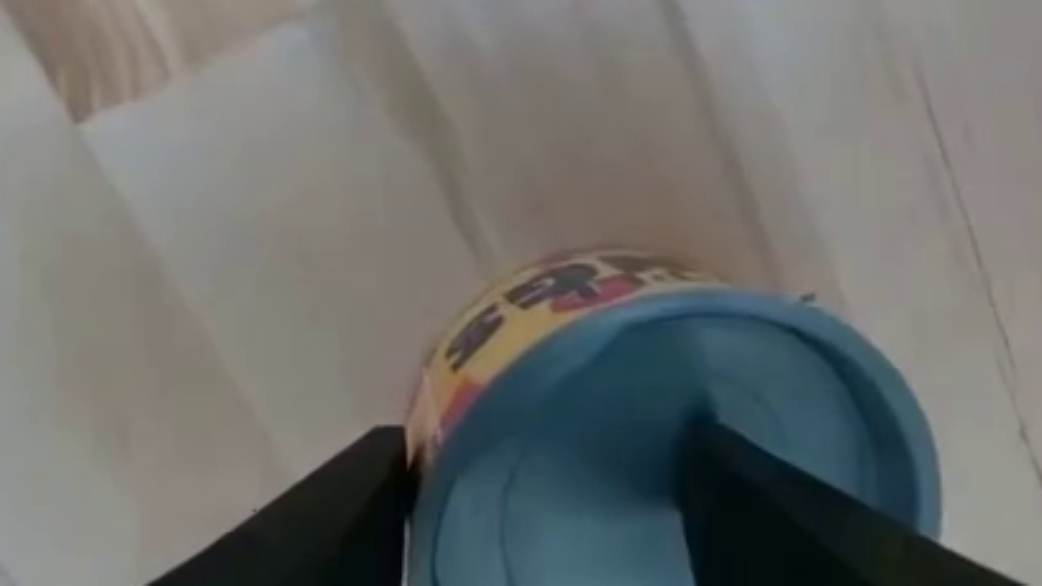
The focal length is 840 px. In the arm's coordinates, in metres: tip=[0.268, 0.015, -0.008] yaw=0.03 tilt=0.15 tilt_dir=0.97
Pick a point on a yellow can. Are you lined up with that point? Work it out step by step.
Yellow can: pixel (669, 528)
Going straight down, the gripper lands at: (550, 466)
Offset right in the picture ≈ 0.014 m
Offset up in the picture ≈ -0.005 m
Picture right, in the arm's axes = (cos(yaw), sin(yaw)) = (cos(0.03), sin(0.03)) = (1.000, 0.030)
Picture up, in the arm's axes = (-sin(yaw), cos(yaw)) = (-0.030, 1.000)
Move = offset right * picture right + offset up * picture up = 0.014 * (1.000, 0.030) + (-0.005) * (-0.030, 1.000) = (0.014, -0.005) m
Target = tip + move = (0.268, 0.015) + (0.014, -0.005) = (0.282, 0.010) m
Distance to move = sqrt(0.014^2 + (-0.005)^2) = 0.015 m
Lined up (within 0.02 m)? 0.015 < 0.02, so yes
